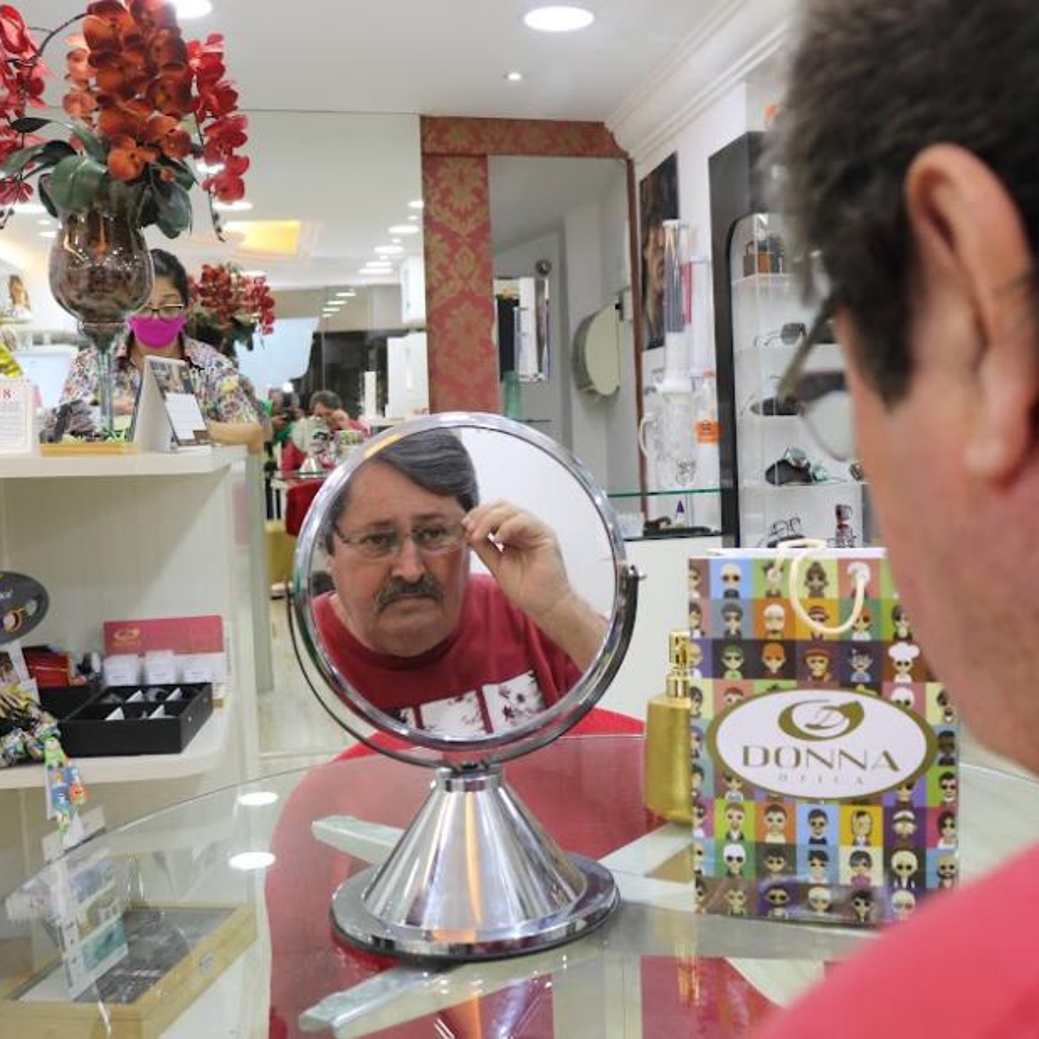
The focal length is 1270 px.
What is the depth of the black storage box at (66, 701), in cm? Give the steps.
Edges: (38, 693), (102, 687)
Actual size ≈ 8.4 cm
Size in pixels = √((102 - 38)² + (693 - 687)²) = 64 px
Distance from the camera = focal length · actual size / size in pixels = 1270 · 8.4 / 64 = 166.7 cm
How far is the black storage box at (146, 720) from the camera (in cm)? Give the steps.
Edges: (58, 725), (209, 717)
Actual size ≈ 18.8 cm
Size in pixels = √((209 - 58)² + (725 - 717)²) = 151 px
Distance from the camera = focal length · actual size / size in pixels = 1270 · 18.8 / 151 = 158.1 cm
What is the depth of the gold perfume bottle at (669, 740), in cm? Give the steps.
Edges: (672, 631), (672, 824)
Actual size ≈ 18.2 cm
Size in pixels = 824 - 631 = 193 px
Distance from the camera = focal length · actual size / size in pixels = 1270 · 18.2 / 193 = 119.8 cm
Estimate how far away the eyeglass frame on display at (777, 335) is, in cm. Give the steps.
Edges: (756, 336), (805, 335)
Actual size ≈ 16.0 cm
Size in pixels = √((805 - 756)² + (336 - 335)²) = 49 px
Distance from the camera = focal length · actual size / size in pixels = 1270 · 16.0 / 49 = 414.7 cm
